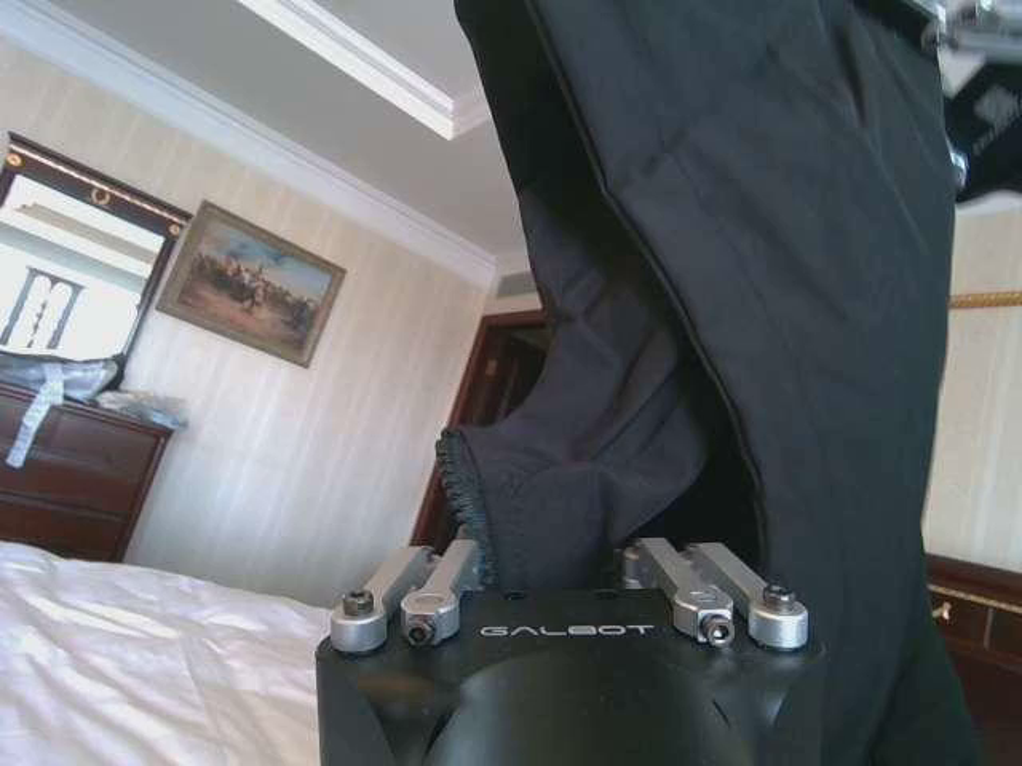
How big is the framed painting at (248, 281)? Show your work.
True size ≈ 81.1 cm
Endpoints: (179, 254), (328, 314)
Size in pixels = √((328 − 179)² + (314 − 254)²) = 161 px
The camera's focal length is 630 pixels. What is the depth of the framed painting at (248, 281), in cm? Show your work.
Depth = focal length × true size ÷ size in pixels = 630 × 81.1 ÷ 161 = 317.3 cm
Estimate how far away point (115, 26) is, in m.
2.800
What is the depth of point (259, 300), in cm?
339.7
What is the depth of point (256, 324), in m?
3.390
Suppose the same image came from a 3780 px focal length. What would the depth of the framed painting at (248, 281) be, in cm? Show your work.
Depth = focal length × true size ÷ size in pixels = 3780 × 81.1 ÷ 161 = 1904.1 cm
